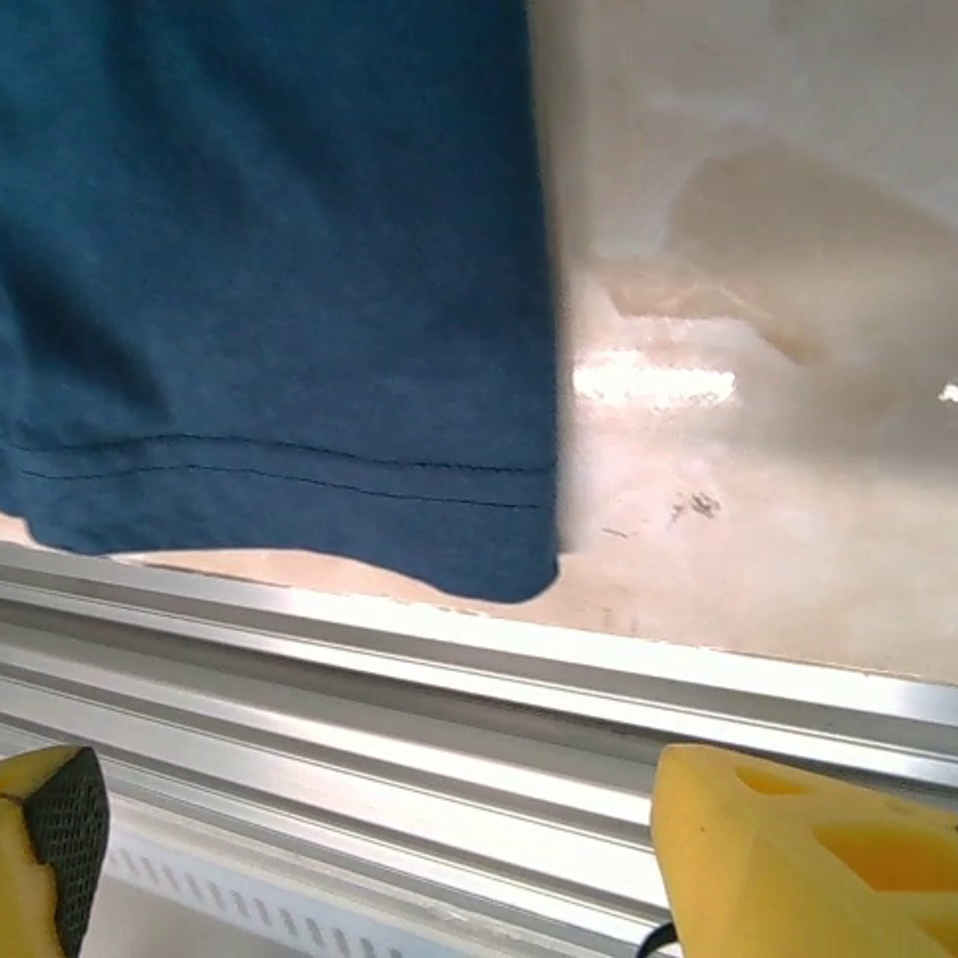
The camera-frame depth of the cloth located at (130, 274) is 15 centimetres.
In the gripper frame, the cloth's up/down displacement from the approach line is 4 centimetres up.
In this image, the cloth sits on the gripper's left.
